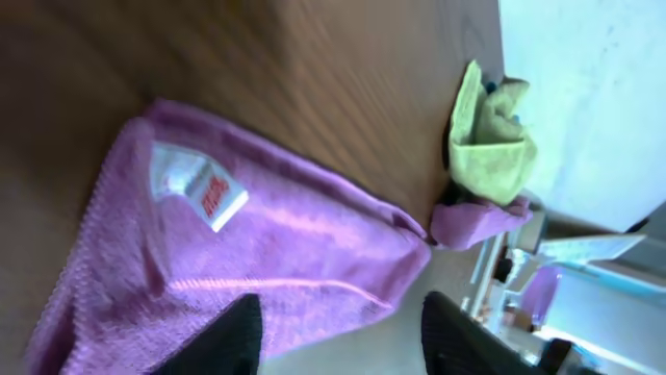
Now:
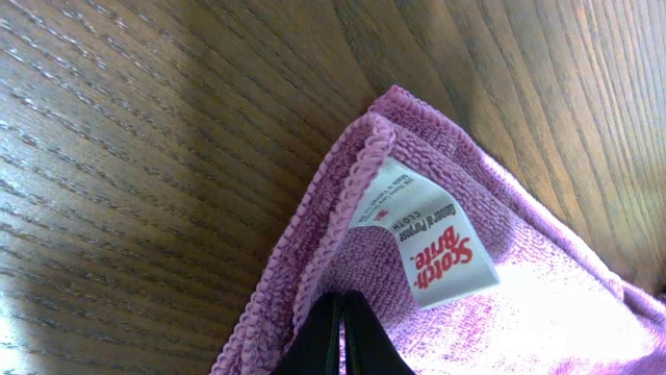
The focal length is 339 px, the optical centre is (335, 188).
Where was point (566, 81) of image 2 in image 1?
[318, 73]
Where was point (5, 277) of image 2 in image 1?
out of view
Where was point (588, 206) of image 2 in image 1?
[359, 154]
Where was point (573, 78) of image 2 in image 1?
[324, 70]
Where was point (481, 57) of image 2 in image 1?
[240, 69]
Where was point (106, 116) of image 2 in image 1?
out of view
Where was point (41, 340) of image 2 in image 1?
out of view
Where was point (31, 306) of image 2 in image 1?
out of view
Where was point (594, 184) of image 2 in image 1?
[360, 139]
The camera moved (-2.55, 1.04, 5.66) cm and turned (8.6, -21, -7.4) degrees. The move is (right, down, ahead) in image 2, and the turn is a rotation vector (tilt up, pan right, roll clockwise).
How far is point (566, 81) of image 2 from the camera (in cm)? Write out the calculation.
Match in image 1: (318, 73)
Lens distortion: small
With the camera's turn undone = (318, 73) rotated by (-8.6, 21, 7.4) degrees = (456, 130)
Disparity in x = 456 - 566 = -110 px
Pixels from centre = 456 - 335 = 121 px
Depth = (focal length * move right - pixels from centre * move ahead) / disparity = (339 * (-2.55) - 121 * 5.66) / (-110) = (-864.45 - 684.86) / (-110) = -1549.31 / (-110) = 14.1 cm
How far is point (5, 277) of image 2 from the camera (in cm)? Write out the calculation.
Match in image 1: out of view, so can't triangulate
Depth by eye ≈ 6.0 cm
